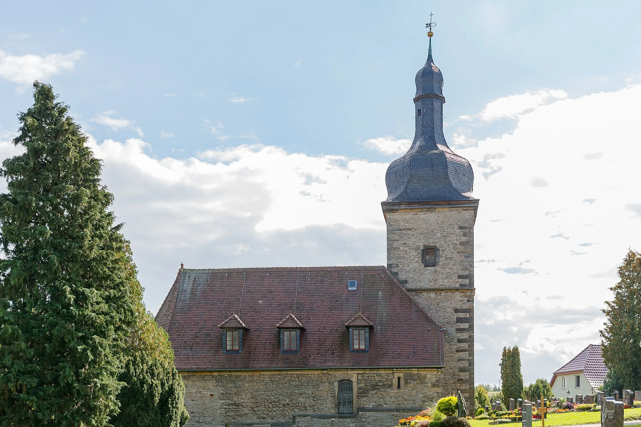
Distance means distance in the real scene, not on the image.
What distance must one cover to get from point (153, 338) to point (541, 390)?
29877 mm

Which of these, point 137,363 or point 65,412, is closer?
point 65,412

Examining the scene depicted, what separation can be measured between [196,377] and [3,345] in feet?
35.5

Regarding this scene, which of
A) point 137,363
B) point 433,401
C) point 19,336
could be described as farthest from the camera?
point 433,401

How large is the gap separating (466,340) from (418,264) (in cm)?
378

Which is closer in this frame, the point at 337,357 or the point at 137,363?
the point at 137,363

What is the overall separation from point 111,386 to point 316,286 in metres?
12.4

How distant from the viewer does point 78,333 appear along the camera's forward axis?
1938 centimetres

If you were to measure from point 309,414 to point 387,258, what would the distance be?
7552 mm

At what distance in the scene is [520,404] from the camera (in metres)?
27.8

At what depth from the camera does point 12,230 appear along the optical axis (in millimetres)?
19734

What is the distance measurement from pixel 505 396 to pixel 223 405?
52.1 feet

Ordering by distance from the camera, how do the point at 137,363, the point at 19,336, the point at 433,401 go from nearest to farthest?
the point at 19,336 < the point at 137,363 < the point at 433,401

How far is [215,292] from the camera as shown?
1227 inches

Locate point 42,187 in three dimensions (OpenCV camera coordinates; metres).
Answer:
(-8.06, -0.76, 20.42)

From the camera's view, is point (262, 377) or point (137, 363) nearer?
point (137, 363)

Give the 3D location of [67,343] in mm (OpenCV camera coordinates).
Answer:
(-6952, 3568, 19344)

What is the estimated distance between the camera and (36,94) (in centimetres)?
2077

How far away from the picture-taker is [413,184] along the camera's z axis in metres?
31.2

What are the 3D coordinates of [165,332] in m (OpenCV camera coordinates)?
(-5.63, 4.33, 25.52)

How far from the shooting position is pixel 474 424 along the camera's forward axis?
25734 mm

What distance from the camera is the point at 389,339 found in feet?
93.8

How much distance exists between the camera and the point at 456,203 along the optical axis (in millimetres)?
30594
